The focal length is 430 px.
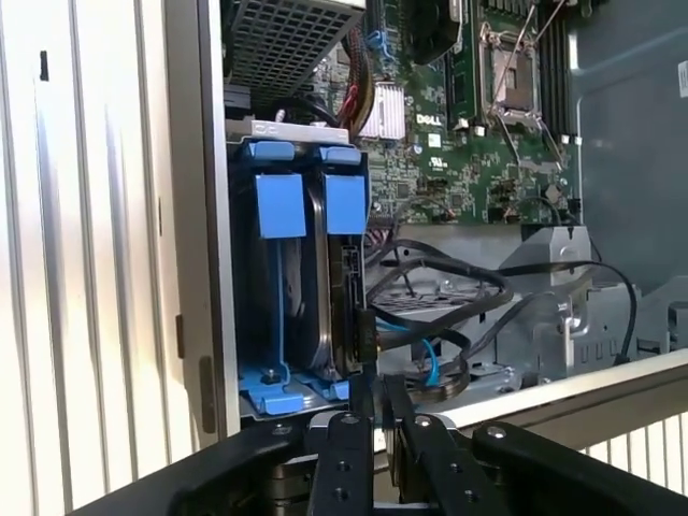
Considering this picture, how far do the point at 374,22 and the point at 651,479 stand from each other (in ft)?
2.10

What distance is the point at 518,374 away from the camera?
0.908 feet

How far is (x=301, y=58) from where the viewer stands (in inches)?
8.96

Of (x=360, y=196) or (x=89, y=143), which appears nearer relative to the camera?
(x=360, y=196)

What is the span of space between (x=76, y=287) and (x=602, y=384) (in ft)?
1.11

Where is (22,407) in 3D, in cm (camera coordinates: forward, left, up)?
(26.8, 20.5, -9.2)

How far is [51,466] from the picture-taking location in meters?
0.27

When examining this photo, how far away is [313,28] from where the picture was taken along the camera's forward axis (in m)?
0.20

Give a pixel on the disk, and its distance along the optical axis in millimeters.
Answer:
(323,300), 195 millimeters

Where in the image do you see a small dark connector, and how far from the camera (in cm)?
(359, 332), 19.0 cm

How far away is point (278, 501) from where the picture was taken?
98 millimetres

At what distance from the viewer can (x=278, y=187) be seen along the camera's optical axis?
178 millimetres

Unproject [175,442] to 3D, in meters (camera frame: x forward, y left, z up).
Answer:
(0.310, 0.123, -0.131)

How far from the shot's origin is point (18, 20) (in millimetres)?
270

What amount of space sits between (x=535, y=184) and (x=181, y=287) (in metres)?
0.35

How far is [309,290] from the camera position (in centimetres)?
20.3

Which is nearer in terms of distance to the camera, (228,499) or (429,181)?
(228,499)

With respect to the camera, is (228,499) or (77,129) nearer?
(228,499)

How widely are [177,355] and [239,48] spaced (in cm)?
21.2
